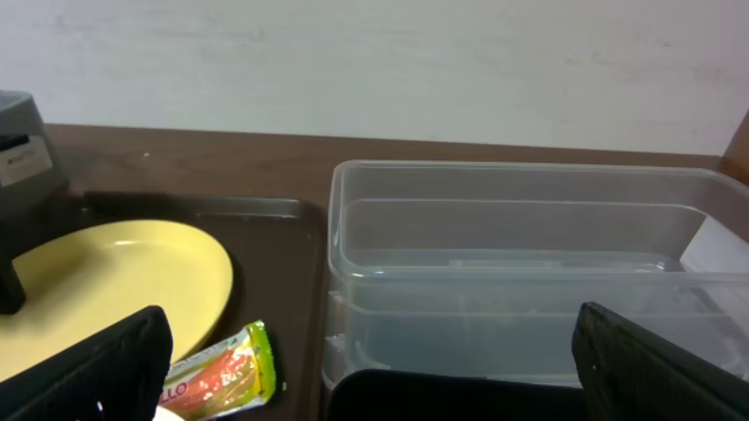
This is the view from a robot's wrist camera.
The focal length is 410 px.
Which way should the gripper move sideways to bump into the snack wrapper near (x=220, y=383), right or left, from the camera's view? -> Left
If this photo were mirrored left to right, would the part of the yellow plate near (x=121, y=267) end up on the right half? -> Yes
